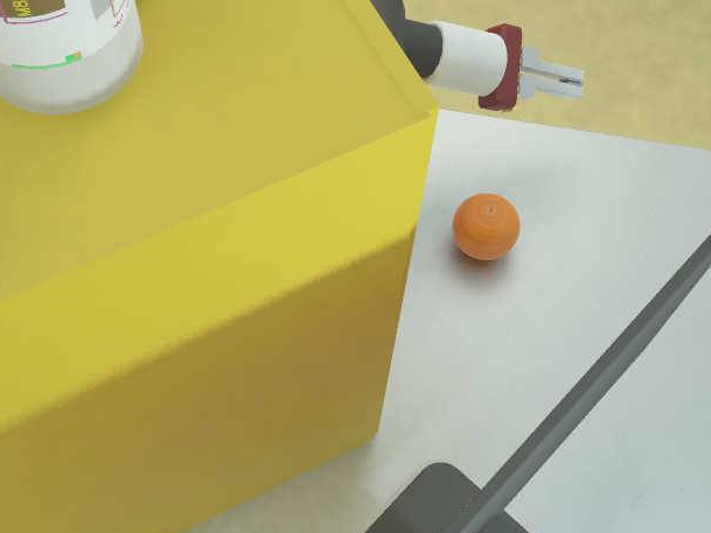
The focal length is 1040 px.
In this photo, of pixel (69, 370) and pixel (315, 458), the more distant one is pixel (315, 458).
Between pixel (147, 193) and pixel (562, 360), the lens is nearest to pixel (147, 193).
Taking depth into account, pixel (69, 370) and pixel (508, 236) are 63.9 cm apart.
